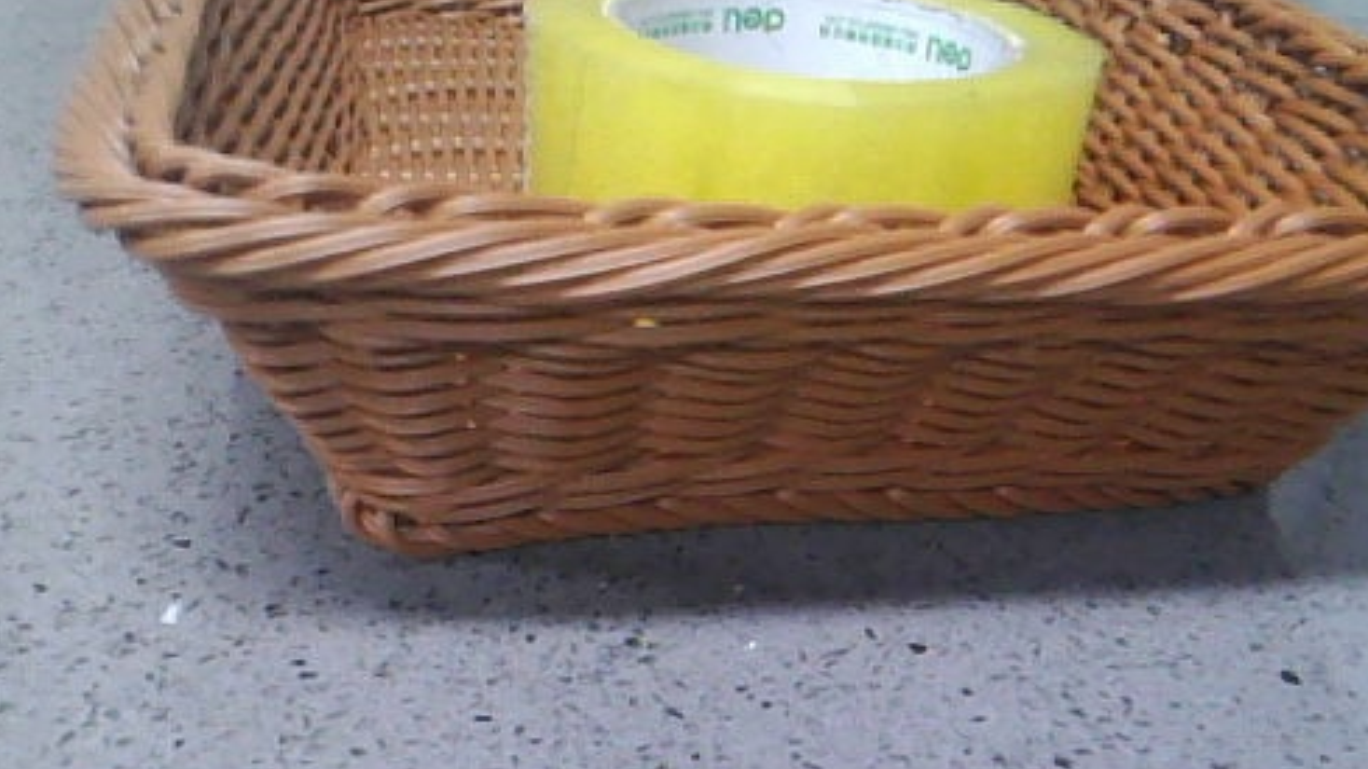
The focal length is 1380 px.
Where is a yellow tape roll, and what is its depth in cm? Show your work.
Location: (714, 76)
Endpoints: (527, 76), (1092, 94)
Apparent size = √((1092 - 527)² + (94 - 76)²) = 565 px
Real size ≈ 10.0 cm
Distance from the camera = focal length · real size / apparent size = 1380 · 10.0 / 565 = 24.4 cm
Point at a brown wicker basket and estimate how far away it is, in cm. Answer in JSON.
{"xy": [504, 367], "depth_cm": 18.4}
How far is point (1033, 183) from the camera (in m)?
0.24
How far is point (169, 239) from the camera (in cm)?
15.8
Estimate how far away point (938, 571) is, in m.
0.23
